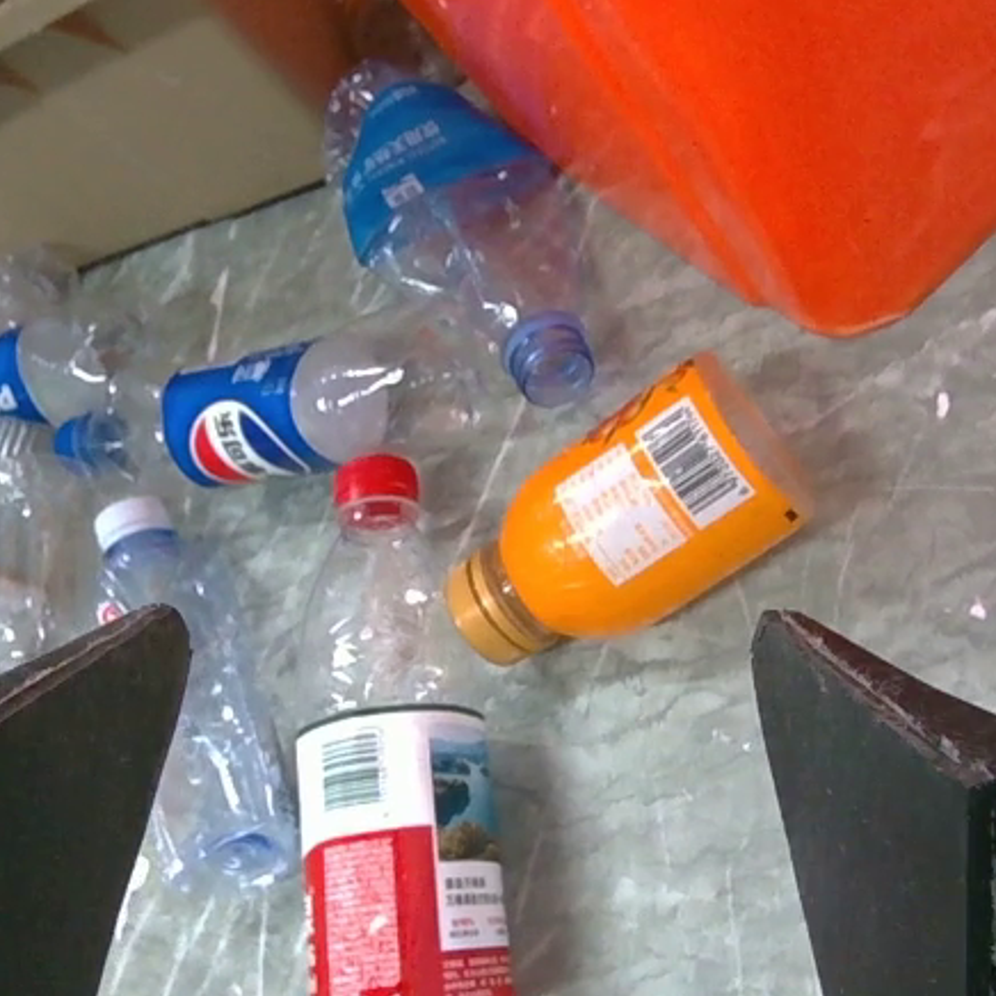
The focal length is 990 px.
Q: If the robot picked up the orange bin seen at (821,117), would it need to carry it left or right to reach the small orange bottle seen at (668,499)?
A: Left.
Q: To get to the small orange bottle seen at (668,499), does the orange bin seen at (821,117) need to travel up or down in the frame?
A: Down.
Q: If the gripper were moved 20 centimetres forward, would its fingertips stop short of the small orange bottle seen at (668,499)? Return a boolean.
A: False
